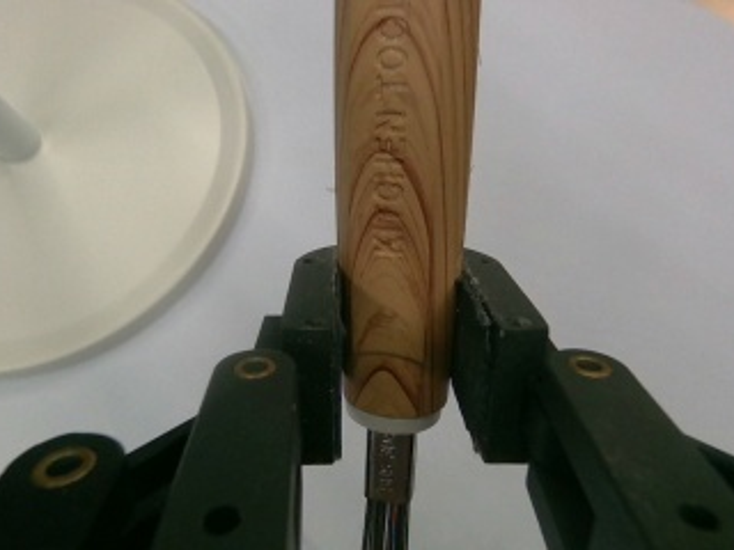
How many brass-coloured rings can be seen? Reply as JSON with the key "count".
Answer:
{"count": 3}
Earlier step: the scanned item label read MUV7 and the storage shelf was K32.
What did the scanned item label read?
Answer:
The scanned item label read MUV7.
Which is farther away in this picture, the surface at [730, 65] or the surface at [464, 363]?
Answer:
The surface at [730, 65].
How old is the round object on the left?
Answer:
Can't tell from the photo.
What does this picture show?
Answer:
A dark gripper is holding a kitchen tool by its wooden handle above a pale surface, with part of a round white object beside it.
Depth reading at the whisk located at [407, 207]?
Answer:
85mm.
